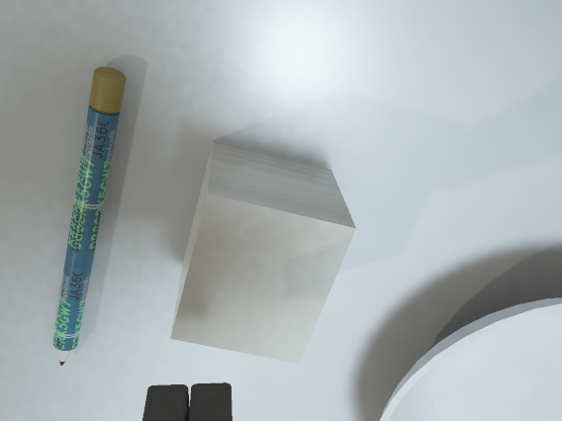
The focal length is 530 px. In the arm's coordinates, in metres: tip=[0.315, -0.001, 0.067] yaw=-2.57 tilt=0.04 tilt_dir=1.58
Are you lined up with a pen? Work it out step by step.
Pen: at (88, 205)
Where the gripper would land: (199, 315)
Offset right in the picture ≈ -0.037 m
Offset up in the picture ≈ 0.020 m
Picture right, in the arm's axes = (cos(yaw), sin(yaw)) = (cos(-2.57), sin(-2.57)) = (-0.841, -0.541)
Picture up, in the arm's axes = (-sin(yaw), cos(yaw)) = (0.541, -0.841)
Move = offset right × picture right + offset up × picture up = -0.037 × (-0.841, -0.541) + 0.020 × (0.541, -0.841) = (0.042, 0.003) m
Target = tip + move = (0.315, -0.001) + (0.042, 0.003) = (0.357, 0.002) m
Length of the move = √(0.042² + 0.003²) = 0.042 m
Lined up (within 0.02 m)? 0.042 ≥ 0.02, so no
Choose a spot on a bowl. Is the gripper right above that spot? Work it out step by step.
Bowl: at (481, 400)
Where the gripper would land: (199, 315)
Offset right in the picture ≈ 0.112 m
Offset up in the picture ≈ -0.077 m
Picture right, in the arm's axes = (cos(yaw), sin(yaw)) = (cos(-2.57), sin(-2.57)) = (-0.841, -0.541)
Picture up, in the arm's axes = (-sin(yaw), cos(yaw)) = (0.541, -0.841)
Move = offset right × picture right + offset up × picture up = 0.112 × (-0.841, -0.541) + (-0.077) × (0.541, -0.841) = (-0.136, 0.004) m
Target = tip + move = (0.315, -0.001) + (-0.136, 0.004) = (0.179, 0.003) m
Length of the move = √((-0.136)² + 0.004²) = 0.136 m
Lined up (within 0.02 m)? 0.136 ≥ 0.02, so no
